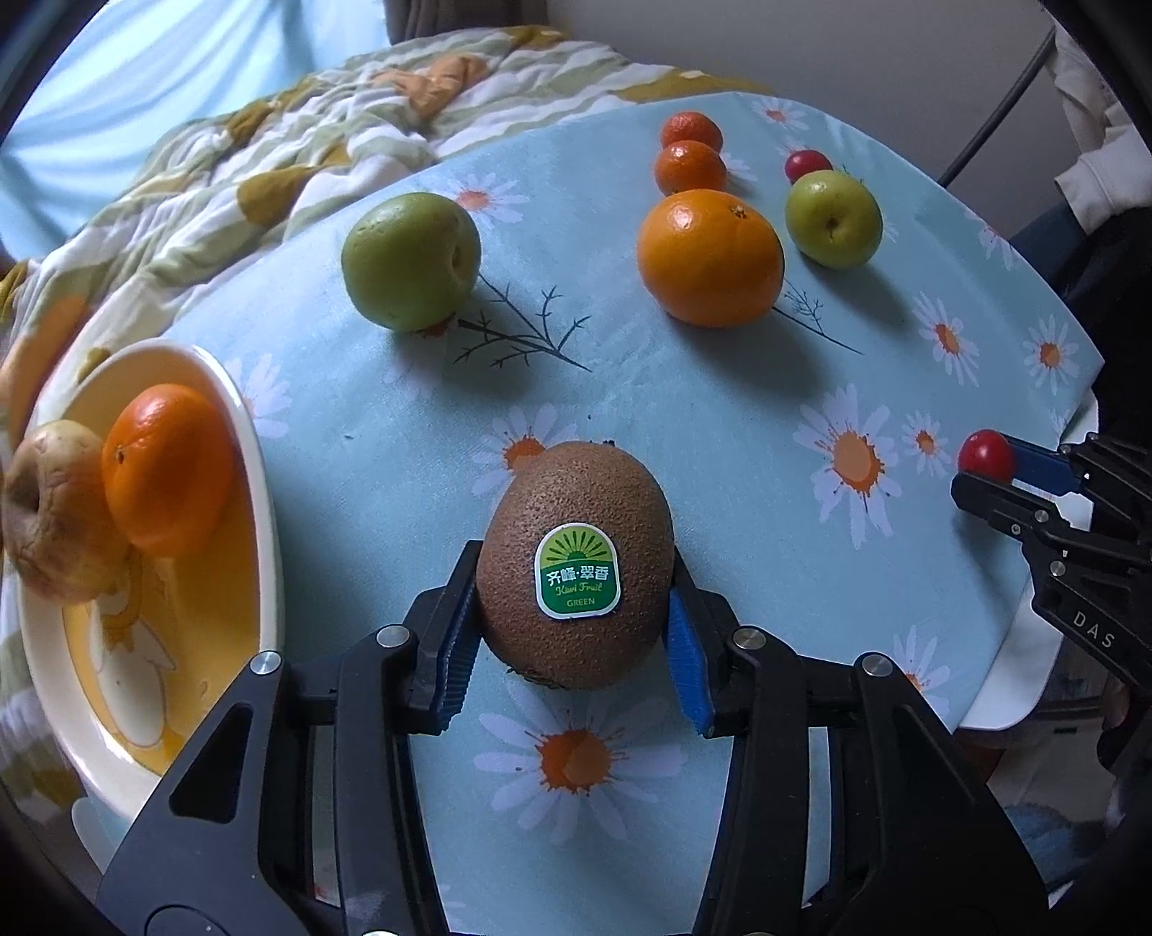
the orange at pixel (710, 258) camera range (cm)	13.7
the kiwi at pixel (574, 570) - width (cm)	4.5
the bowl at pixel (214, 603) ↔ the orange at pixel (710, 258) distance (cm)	21.4
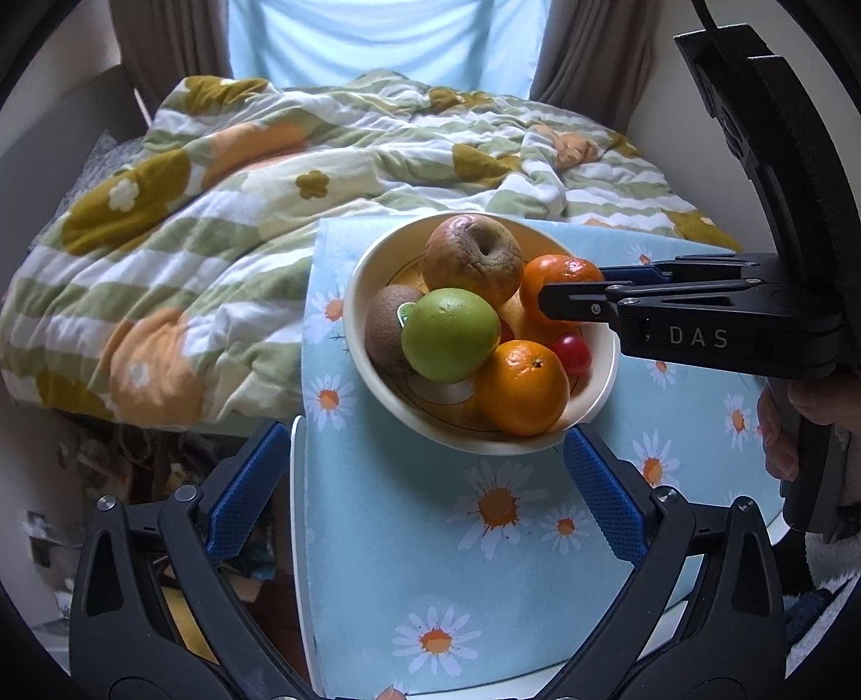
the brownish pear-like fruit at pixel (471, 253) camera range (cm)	20.3
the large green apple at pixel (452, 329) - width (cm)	5.0
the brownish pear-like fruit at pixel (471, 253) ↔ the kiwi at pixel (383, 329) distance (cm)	7.1
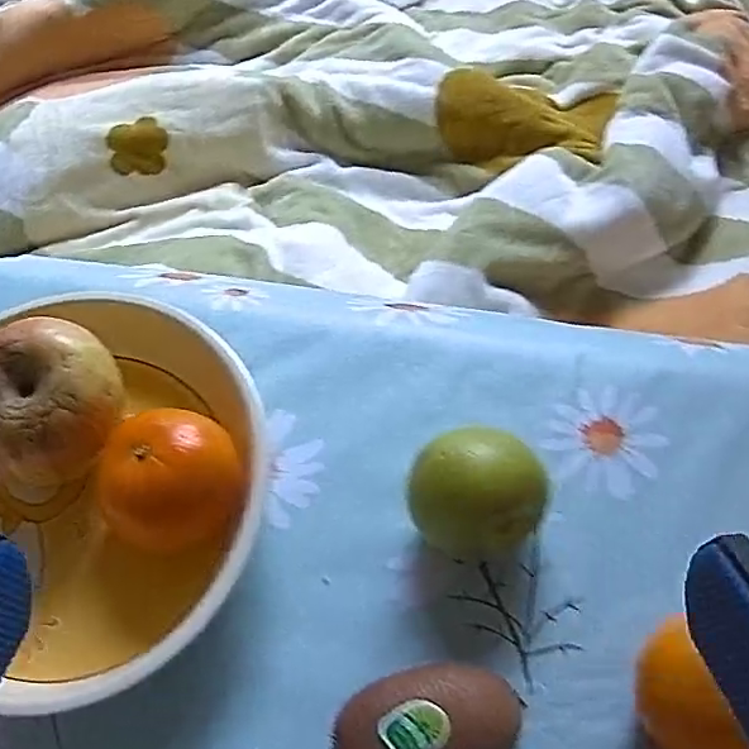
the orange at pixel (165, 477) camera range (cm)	27.5
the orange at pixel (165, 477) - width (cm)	5.8
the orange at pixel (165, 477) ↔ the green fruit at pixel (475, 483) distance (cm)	11.2
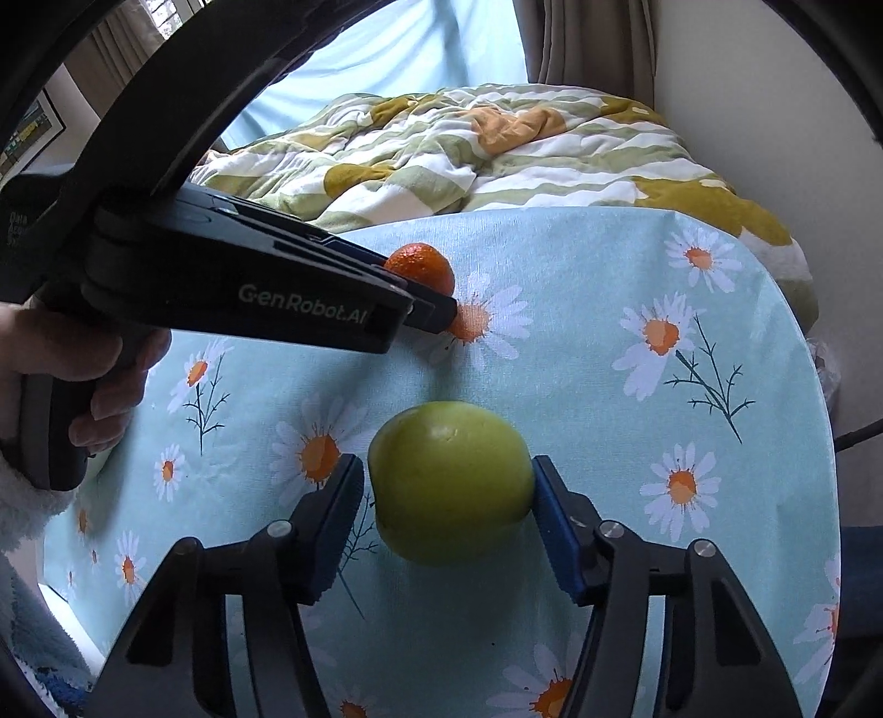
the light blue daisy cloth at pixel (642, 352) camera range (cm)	14.0
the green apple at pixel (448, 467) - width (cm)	4.8
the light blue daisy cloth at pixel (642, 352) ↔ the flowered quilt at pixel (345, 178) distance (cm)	59.9
